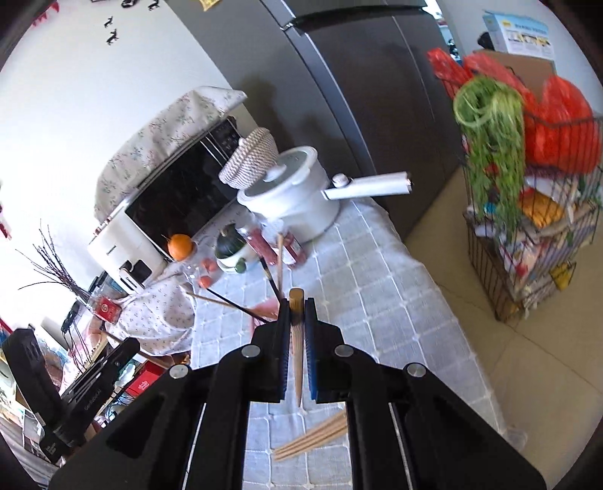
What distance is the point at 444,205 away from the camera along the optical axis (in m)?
0.831

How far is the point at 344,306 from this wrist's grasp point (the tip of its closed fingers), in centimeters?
33.1

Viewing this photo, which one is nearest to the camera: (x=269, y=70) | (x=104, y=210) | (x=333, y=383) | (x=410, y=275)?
(x=333, y=383)

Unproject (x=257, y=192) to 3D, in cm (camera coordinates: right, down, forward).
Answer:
(-9.5, -13.9, 54.9)

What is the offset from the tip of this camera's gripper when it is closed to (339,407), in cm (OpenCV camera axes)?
(6.7, 21.7, 17.6)

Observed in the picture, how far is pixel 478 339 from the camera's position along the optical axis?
0.476 meters

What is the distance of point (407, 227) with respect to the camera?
801mm

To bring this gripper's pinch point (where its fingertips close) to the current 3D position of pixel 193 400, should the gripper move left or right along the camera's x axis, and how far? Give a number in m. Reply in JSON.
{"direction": "left", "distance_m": 0.035}

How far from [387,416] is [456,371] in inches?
12.53

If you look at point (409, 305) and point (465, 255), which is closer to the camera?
point (409, 305)

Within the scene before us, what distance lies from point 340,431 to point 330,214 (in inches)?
19.26

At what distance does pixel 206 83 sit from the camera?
787 millimetres

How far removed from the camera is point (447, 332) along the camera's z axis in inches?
11.53

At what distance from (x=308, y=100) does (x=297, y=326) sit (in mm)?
660

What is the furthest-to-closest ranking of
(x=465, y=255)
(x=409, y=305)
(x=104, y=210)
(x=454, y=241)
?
(x=454, y=241)
(x=465, y=255)
(x=104, y=210)
(x=409, y=305)

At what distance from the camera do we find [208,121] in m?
0.593

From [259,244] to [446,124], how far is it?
90.7 cm

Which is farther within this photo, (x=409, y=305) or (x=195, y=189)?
(x=195, y=189)

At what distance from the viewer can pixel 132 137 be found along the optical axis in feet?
1.655

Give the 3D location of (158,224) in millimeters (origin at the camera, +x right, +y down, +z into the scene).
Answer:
(-454, -81, 660)

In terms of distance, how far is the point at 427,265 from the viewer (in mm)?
720

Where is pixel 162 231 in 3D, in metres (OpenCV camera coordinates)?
(-0.445, -0.057, 0.677)

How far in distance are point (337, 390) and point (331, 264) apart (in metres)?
0.467

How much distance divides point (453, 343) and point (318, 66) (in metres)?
0.637

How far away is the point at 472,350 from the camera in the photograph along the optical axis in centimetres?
25.0

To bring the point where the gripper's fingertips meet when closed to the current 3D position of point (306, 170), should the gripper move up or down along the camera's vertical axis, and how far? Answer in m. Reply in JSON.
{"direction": "up", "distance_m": 0.211}

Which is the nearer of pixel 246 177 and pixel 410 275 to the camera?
pixel 410 275
